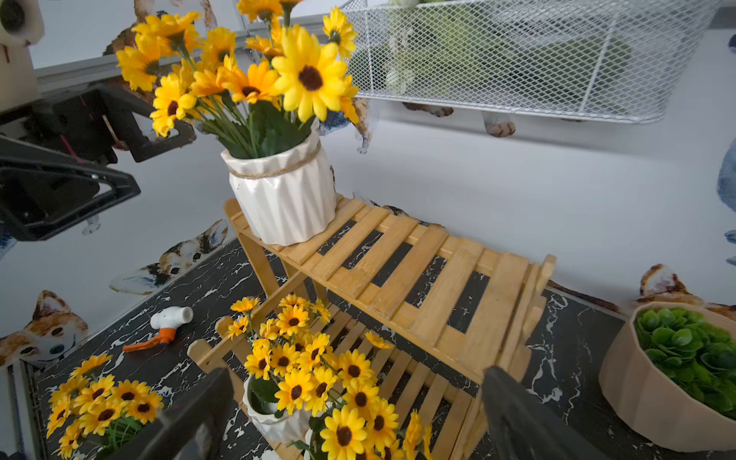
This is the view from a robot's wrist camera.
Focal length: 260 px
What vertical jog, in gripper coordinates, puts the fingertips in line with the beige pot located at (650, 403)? 20.3cm down
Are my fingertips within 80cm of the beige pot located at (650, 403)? Yes
